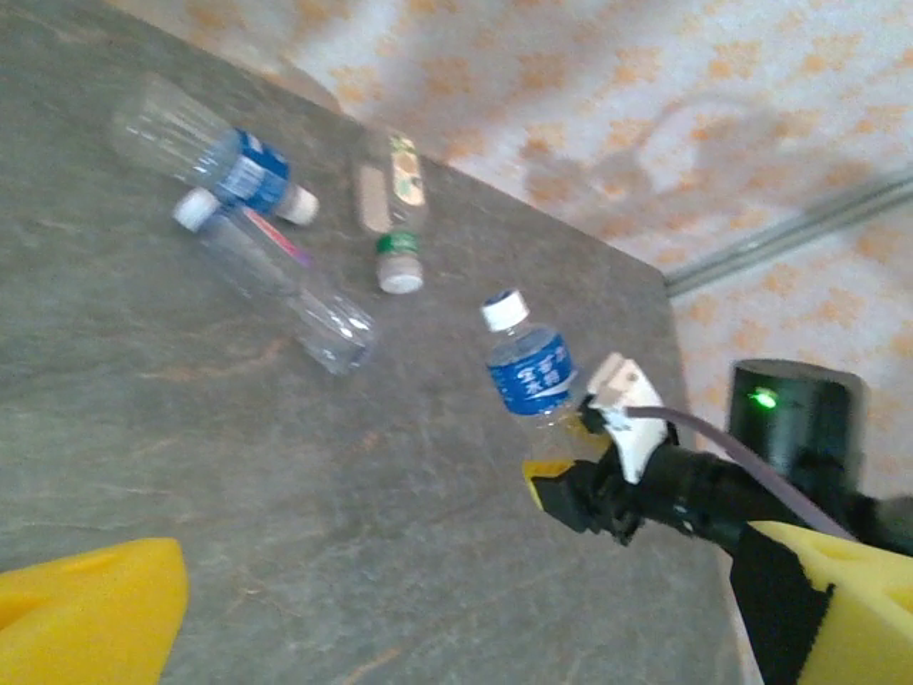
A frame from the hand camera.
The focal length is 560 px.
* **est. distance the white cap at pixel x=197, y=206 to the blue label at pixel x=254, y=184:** 0.046 m
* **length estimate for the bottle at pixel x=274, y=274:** 0.184 m
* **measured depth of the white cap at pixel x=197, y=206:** 0.410 m
